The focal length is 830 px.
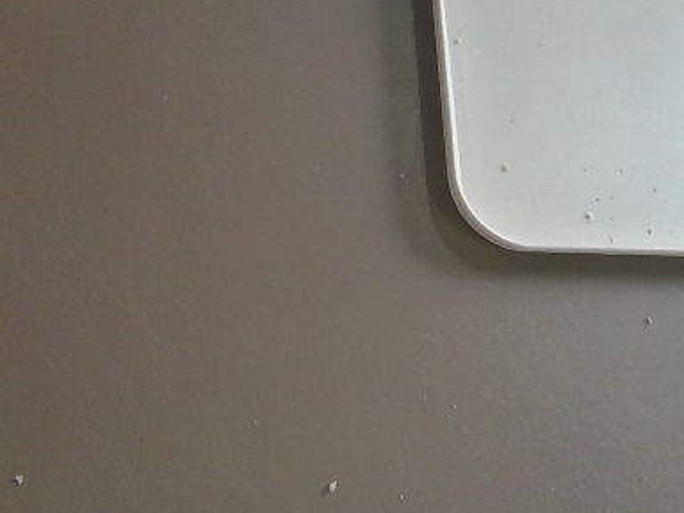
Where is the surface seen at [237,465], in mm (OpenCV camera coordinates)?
(-39, 78, 313)

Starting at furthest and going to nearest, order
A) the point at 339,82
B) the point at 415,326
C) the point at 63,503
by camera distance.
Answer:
the point at 339,82
the point at 415,326
the point at 63,503

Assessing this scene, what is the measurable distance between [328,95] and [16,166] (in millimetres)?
133

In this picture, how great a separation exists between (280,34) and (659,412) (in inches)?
9.46

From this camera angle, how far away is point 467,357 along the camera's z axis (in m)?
0.351

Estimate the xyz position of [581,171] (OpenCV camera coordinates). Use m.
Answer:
(0.115, -0.041, 0.393)

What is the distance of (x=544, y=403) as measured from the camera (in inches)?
13.96

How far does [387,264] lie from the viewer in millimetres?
353

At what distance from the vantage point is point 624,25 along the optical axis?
0.428 metres

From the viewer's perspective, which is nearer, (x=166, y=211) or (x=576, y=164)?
(x=166, y=211)

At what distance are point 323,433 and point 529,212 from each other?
0.459ft

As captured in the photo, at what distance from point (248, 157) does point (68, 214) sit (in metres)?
0.076

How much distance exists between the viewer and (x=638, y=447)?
0.361 metres

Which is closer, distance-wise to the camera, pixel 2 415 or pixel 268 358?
pixel 2 415

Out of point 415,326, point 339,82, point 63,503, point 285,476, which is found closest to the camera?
point 63,503

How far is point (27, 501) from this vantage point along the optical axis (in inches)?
11.46

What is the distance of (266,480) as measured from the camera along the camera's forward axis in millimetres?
314

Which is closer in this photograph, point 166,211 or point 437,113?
point 166,211

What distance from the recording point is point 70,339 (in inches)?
12.21

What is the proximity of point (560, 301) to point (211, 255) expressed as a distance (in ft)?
0.514

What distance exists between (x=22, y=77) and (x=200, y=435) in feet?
0.520

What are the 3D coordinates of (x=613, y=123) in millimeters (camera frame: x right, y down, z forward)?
(135, -66, 407)

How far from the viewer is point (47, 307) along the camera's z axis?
0.311 m
